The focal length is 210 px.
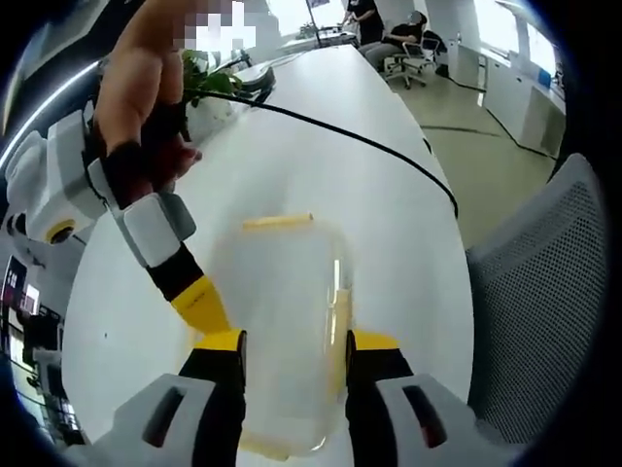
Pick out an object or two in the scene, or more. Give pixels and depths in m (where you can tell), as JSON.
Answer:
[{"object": "yellow latch", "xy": [277, 222], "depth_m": 0.265}, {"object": "clear container", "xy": [288, 321]}, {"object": "white worktop", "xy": [389, 176], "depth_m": 0.259}]

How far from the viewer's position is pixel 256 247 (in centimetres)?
25.3

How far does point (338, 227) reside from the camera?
23.8 centimetres

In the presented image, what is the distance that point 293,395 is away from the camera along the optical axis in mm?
153

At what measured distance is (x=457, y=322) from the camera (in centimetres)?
14.6

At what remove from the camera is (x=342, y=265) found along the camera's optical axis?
0.697 feet

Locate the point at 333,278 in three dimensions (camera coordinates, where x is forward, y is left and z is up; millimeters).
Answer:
(207, -29, -44)

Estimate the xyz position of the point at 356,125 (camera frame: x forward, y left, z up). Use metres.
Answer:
(0.342, -0.096, 0.208)

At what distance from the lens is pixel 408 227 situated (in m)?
0.214

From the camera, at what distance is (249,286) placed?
227mm

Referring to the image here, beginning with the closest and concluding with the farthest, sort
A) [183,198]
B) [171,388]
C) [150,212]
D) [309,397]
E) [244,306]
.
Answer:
[171,388]
[150,212]
[309,397]
[244,306]
[183,198]

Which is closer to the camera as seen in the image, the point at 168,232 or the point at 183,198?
the point at 168,232

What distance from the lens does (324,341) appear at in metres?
0.176

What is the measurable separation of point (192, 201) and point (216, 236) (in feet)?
0.414

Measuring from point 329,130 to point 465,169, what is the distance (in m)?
1.487

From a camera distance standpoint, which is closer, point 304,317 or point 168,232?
point 168,232

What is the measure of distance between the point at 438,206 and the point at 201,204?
1.222 ft

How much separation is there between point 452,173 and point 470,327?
4.980ft
